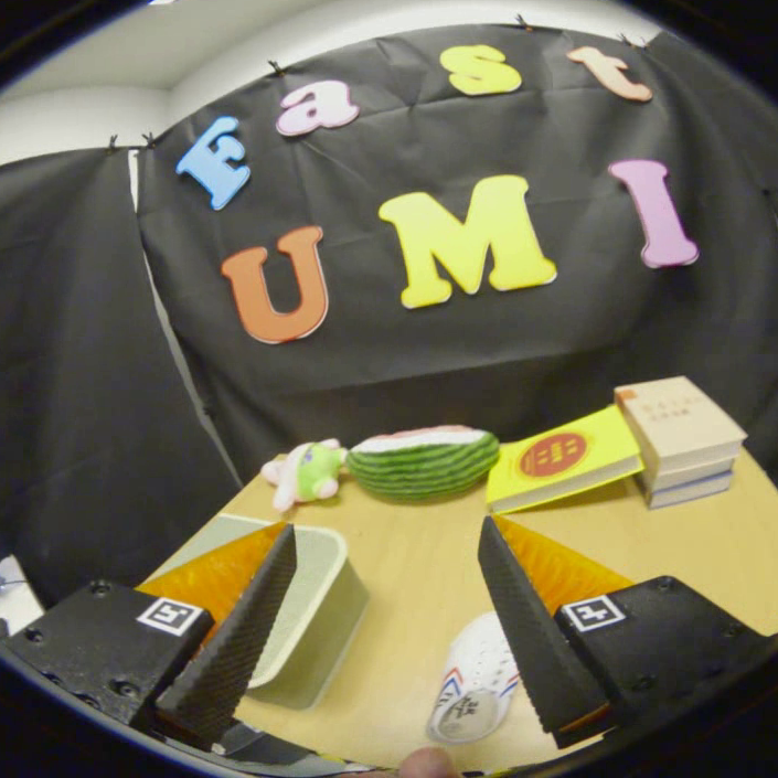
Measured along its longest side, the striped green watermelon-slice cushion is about 28.3 cm.
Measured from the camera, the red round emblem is 54.9 cm away.
